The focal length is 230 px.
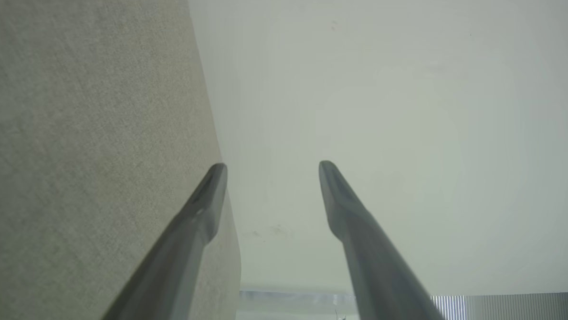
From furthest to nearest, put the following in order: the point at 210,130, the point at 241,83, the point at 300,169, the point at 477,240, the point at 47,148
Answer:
the point at 477,240
the point at 300,169
the point at 241,83
the point at 210,130
the point at 47,148

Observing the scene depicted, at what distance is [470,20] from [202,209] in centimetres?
69.4

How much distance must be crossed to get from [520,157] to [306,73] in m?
0.745

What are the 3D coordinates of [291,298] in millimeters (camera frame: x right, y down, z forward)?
(41, 737, 1252)

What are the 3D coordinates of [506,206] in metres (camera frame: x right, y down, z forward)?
(0.829, 0.176, 0.840)

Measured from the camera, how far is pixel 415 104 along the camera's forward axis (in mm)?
615

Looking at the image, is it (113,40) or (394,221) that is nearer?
(113,40)

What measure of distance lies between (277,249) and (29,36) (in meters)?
1.001

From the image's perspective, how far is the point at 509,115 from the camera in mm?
626

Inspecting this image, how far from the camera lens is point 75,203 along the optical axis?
140 millimetres

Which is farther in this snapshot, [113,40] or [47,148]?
[113,40]

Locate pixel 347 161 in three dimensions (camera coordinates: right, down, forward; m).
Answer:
(0.196, 0.006, 0.726)

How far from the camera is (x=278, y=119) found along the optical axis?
0.640 m

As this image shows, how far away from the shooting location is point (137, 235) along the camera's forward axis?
0.198 meters

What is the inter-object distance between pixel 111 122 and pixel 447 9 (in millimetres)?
651

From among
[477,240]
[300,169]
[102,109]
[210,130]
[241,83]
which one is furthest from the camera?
[477,240]

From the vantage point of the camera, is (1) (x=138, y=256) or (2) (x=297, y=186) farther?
(2) (x=297, y=186)

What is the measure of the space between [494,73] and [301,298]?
1256 millimetres

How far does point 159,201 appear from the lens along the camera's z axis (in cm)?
22.8

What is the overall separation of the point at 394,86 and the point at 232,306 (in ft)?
2.114

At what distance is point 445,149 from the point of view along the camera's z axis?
2.292ft

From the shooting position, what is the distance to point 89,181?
0.490ft

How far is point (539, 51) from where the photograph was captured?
0.523 metres
